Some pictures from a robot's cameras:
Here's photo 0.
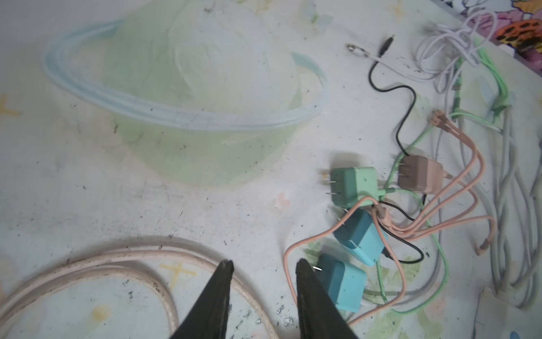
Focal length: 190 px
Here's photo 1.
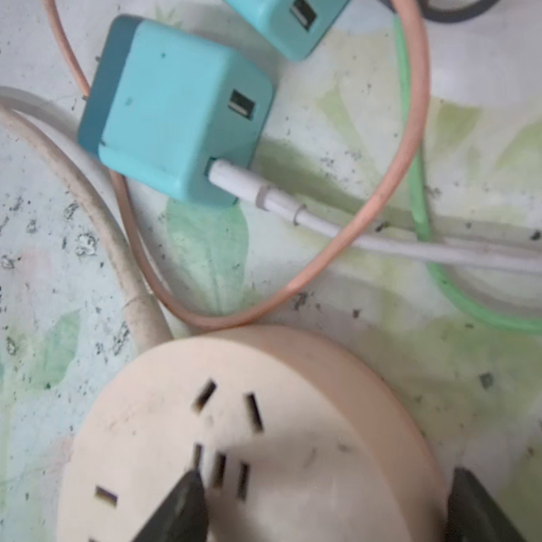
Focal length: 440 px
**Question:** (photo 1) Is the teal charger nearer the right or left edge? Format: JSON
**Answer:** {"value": "left"}

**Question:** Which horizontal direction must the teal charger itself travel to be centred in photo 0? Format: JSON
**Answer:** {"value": "left"}

